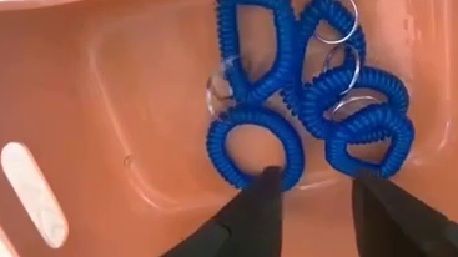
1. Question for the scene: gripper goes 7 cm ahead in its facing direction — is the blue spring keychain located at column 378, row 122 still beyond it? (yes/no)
yes
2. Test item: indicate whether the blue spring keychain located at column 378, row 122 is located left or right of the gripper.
right
